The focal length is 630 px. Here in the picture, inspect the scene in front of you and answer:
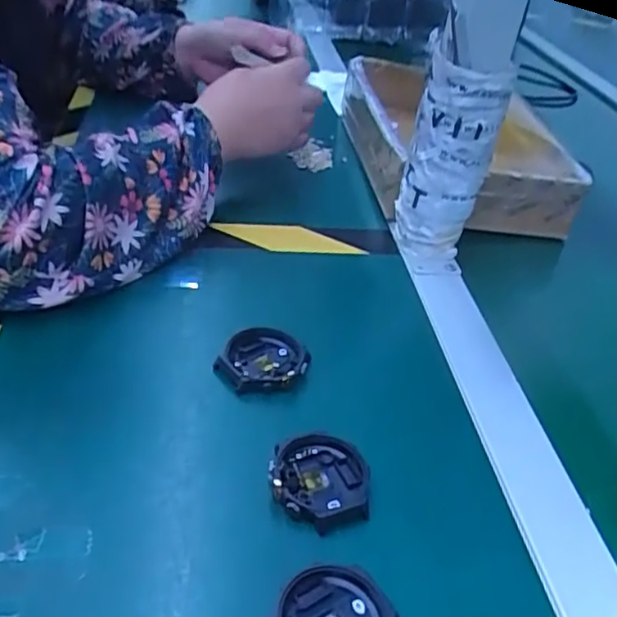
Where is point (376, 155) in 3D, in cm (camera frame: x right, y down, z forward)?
(6.5, -14.7, 61.1)

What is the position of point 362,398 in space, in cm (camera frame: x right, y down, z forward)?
(4.4, 7.4, 51.8)

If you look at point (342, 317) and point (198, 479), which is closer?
point (198, 479)

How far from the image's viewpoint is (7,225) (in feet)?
1.200

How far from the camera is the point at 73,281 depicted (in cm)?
40.8

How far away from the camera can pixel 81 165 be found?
15.91 inches

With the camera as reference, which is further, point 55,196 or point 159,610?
point 55,196

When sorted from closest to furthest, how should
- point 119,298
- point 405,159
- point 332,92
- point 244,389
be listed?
point 244,389 < point 119,298 < point 405,159 < point 332,92

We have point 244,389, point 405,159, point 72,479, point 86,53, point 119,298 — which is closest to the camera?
point 72,479

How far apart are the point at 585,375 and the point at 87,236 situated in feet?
1.736

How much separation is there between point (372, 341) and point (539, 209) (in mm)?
193

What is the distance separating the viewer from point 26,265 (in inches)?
15.07

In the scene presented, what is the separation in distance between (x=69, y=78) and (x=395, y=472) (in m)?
0.609

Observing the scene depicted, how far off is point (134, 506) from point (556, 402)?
0.524 metres

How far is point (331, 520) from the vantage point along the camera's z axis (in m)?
0.307

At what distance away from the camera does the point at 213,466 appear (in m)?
0.332

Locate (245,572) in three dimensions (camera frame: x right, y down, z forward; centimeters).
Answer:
(-2.8, 11.8, 28.4)

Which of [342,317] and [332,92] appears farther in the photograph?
[332,92]

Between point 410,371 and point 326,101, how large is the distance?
17.79 inches

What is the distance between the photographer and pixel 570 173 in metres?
0.563

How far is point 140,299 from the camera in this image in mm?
440

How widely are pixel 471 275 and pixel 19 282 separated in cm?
38.6

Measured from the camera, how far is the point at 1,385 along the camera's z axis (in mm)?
361
